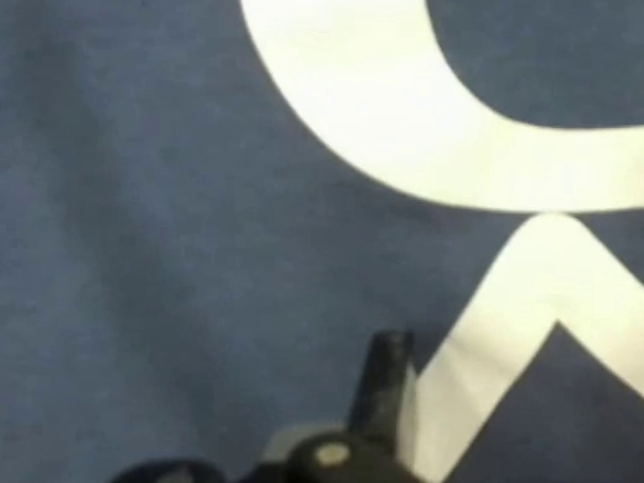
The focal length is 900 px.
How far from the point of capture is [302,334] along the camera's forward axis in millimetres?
169

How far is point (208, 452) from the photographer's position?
0.581 ft

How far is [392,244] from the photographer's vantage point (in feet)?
0.54

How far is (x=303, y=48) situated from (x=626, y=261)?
0.07 metres

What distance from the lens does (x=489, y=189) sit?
158 mm

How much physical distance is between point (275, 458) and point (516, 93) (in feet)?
0.24

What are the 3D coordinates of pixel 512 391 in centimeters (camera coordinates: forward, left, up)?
(16.1, -3.5, -2.7)

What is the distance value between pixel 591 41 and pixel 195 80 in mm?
70

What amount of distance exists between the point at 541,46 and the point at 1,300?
11.1 centimetres

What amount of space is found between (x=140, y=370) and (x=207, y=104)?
52 millimetres

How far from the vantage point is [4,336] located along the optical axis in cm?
18.4

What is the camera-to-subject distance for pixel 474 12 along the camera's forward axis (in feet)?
0.51

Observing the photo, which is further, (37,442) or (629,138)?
(37,442)

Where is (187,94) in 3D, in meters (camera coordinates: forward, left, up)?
(0.168, 0.023, 0.026)

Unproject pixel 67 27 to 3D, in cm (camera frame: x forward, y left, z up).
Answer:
(17.2, 4.4, 3.8)

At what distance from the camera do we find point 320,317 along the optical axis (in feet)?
0.55

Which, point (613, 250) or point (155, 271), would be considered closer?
point (613, 250)

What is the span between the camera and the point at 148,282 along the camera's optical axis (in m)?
0.17

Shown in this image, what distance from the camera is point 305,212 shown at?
6.54 inches

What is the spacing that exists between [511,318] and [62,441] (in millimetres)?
90

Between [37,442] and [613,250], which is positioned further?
[37,442]
